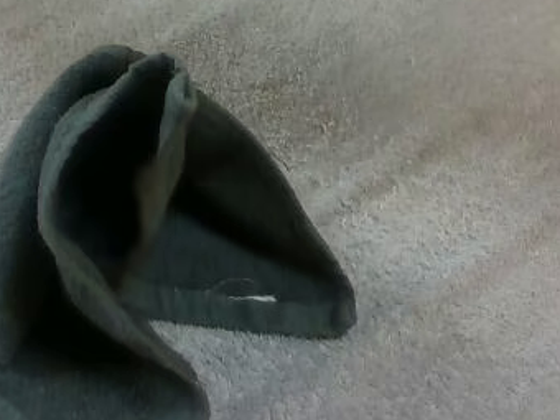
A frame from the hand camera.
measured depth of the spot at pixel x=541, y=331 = 43.0 centimetres.
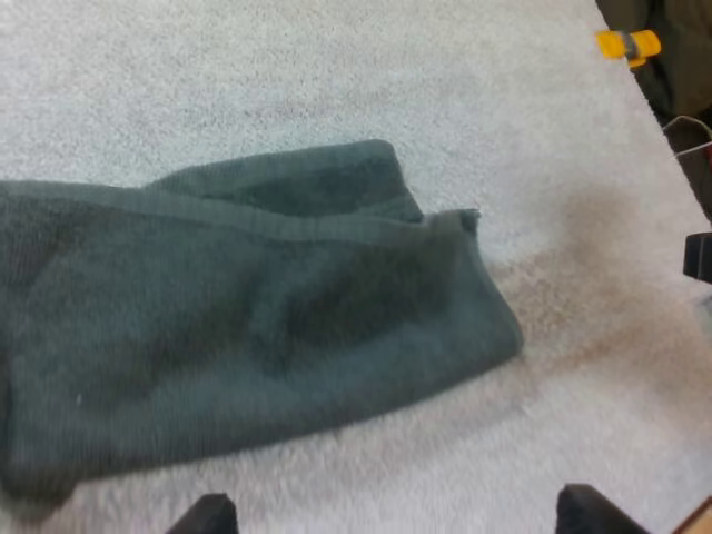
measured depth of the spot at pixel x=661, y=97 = 85.8 centimetres.
